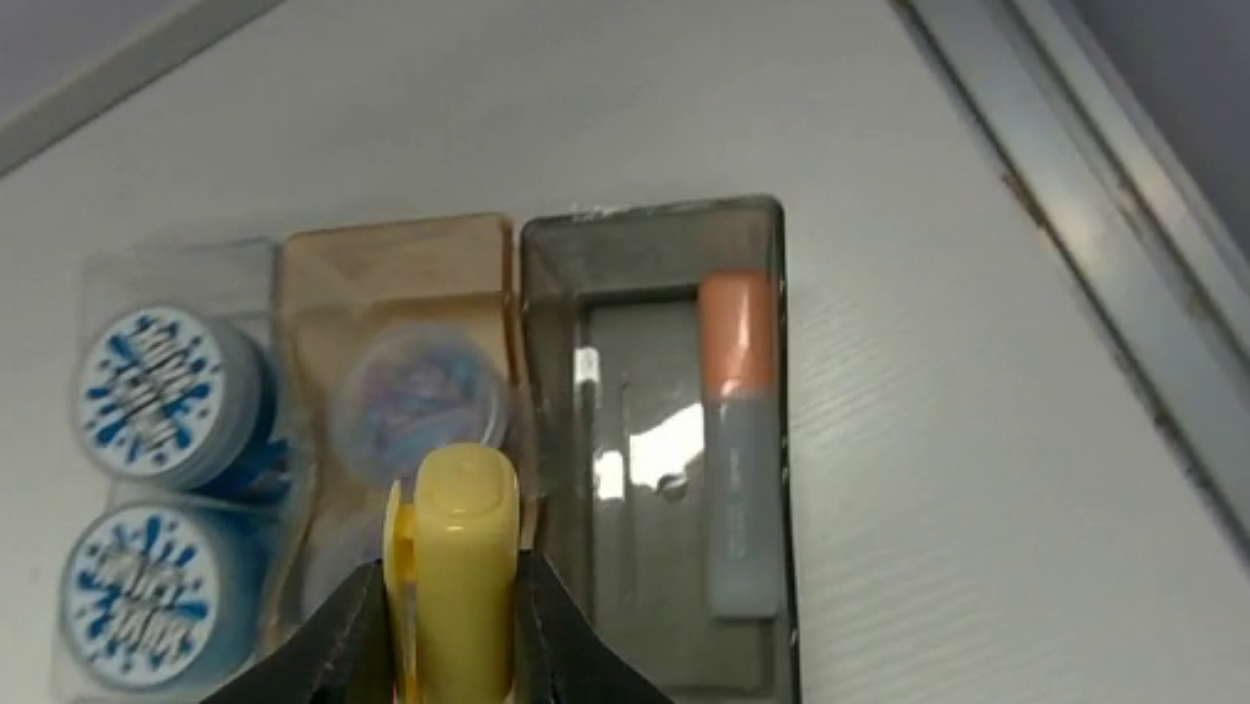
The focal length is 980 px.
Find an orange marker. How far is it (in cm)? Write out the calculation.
Pixel: (739, 323)
Opposite edges: (738, 271), (745, 616)
Size in the image = √((745 − 738)² + (616 − 271)²) = 345 px
Actual size ≈ 11.1 cm
Depth = focal length × actual size ÷ size in the image = 980 × 11.1 ÷ 345 = 31.5 cm
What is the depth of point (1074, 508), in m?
0.31
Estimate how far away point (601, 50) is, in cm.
37.8
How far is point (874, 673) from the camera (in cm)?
31.9
